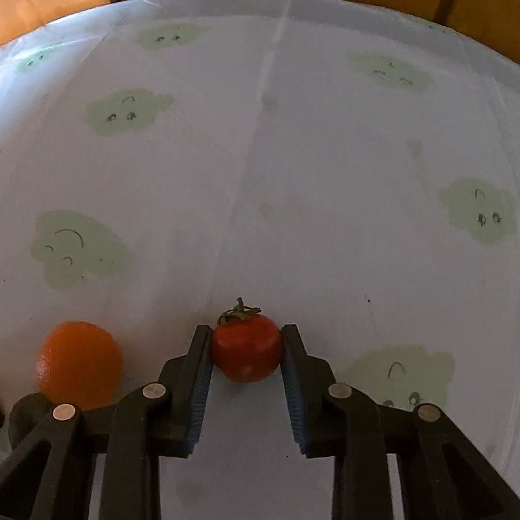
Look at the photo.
To make space for a caption beside the tomato @ (245, 339), away from the orange @ (80, 359), should the image be padded on the right or left edge?
right
If the orange @ (80, 359) is dragged toward the tomato @ (245, 339), which side of the orange @ (80, 359) leads, right or left?
right
